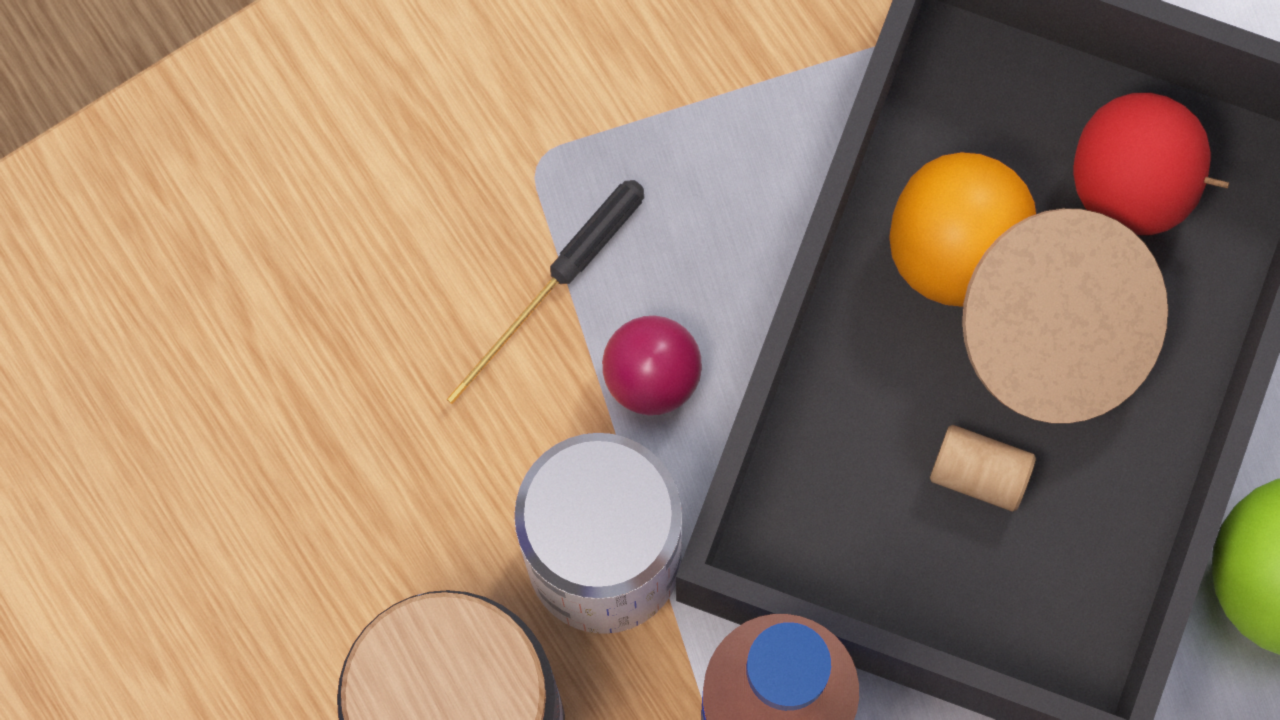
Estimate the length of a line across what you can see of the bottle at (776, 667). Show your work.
Actual size ≈ 5.6 cm
Opposite edges: (707, 667), (854, 667)
Size in pixels = 854 − 707 = 147 px
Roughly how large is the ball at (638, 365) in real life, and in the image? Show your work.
Actual size ≈ 4.2 cm
Opposite edges: (602, 365), (701, 365)
Size in pixels = 701 − 602 = 99 px
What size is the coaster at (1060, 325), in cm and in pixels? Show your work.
Actual size ≈ 9.0 cm
Opposite edges: (1025, 415), (1104, 216)
Size in pixels = √((1104 − 1025)² + (415 − 216)²) = 214 px
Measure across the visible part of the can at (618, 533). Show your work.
Actual size ≈ 6.5 cm
Opposite edges: (516, 533), (681, 533)
Size in pixels = 681 − 516 = 165 px
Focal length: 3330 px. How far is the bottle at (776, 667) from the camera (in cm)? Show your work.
Distance = focal length × actual size / size in pixels = 3330 × 5.6 / 147 = 126.9 cm
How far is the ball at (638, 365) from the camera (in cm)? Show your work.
Distance = focal length × actual size / size in pixels = 3330 × 4.2 / 99 = 141.3 cm
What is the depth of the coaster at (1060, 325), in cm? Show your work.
Distance = focal length × actual size / size in pixels = 3330 × 9.0 / 214 = 140.0 cm
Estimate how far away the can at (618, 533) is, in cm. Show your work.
Distance = focal length × actual size / size in pixels = 3330 × 6.5 / 165 = 131.2 cm
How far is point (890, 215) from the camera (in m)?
1.457
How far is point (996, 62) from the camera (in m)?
1.471
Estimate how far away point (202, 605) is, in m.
1.429
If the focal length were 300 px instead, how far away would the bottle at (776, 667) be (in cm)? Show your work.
Distance = focal length × actual size / size in pixels = 300 × 5.6 / 147 = 11.4 cm
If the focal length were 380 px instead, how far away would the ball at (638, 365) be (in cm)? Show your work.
Distance = focal length × actual size / size in pixels = 380 × 4.2 / 99 = 16.1 cm
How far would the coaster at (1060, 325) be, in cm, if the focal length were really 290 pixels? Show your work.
Distance = focal length × actual size / size in pixels = 290 × 9.0 / 214 = 12.2 cm
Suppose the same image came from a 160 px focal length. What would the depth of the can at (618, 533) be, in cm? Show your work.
Distance = focal length × actual size / size in pixels = 160 × 6.5 / 165 = 6.3 cm
